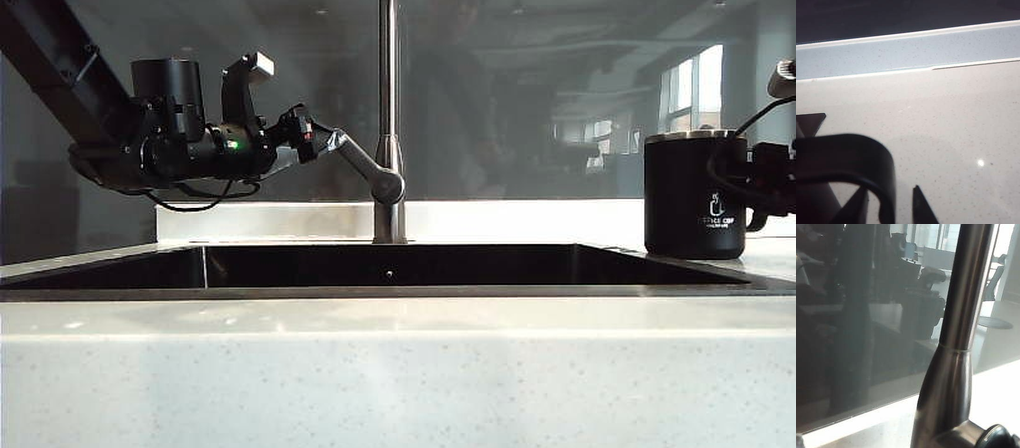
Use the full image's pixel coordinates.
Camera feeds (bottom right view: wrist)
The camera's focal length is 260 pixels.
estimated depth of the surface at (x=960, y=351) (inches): 6.8
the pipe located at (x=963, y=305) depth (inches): 6.4
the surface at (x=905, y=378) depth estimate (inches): 11.0
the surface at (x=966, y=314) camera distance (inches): 6.5
